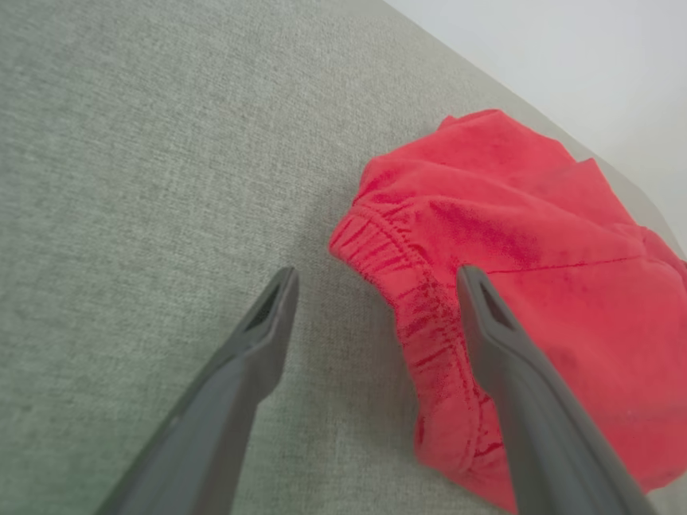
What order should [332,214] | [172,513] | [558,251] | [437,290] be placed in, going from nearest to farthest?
1. [172,513]
2. [437,290]
3. [558,251]
4. [332,214]

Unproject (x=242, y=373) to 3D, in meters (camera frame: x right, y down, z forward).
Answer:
(-0.020, 0.023, 0.076)

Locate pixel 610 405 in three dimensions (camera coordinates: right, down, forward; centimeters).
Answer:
(9.4, 5.2, 12.6)

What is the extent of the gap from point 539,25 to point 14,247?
622mm

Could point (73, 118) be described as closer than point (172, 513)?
No

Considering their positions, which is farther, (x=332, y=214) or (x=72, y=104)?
(x=332, y=214)

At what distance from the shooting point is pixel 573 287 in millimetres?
140

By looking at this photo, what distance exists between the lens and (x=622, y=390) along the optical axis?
131mm

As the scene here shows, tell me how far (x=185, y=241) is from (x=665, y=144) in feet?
2.83

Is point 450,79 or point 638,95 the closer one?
point 450,79

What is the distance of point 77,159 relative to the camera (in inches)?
4.90

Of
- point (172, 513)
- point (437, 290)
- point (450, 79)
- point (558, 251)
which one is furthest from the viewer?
point (450, 79)

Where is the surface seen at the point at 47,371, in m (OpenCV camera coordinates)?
(-0.077, 0.030, 0.101)

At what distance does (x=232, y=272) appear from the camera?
0.441ft

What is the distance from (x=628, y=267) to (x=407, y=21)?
28.4 centimetres

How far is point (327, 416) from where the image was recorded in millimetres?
133

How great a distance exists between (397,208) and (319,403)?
72 millimetres

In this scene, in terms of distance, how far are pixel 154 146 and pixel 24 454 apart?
0.10 metres

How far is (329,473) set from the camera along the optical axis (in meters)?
0.13

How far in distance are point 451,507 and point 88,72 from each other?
0.692ft

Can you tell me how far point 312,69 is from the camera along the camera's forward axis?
0.671 ft

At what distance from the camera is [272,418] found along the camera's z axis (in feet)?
0.41

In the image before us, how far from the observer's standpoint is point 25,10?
13.7cm
